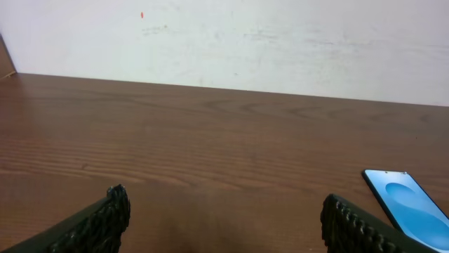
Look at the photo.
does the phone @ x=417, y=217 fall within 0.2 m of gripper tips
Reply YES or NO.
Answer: NO
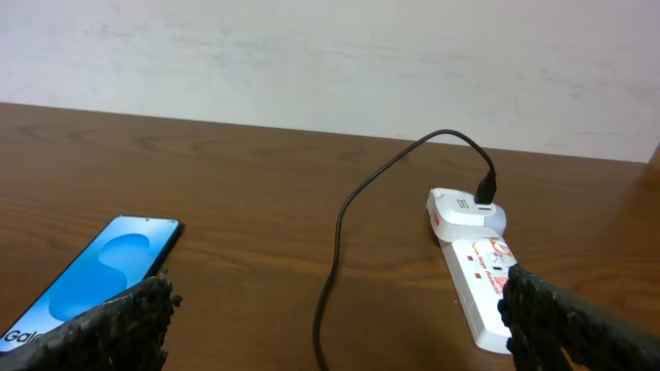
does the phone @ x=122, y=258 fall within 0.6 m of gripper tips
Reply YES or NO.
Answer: YES
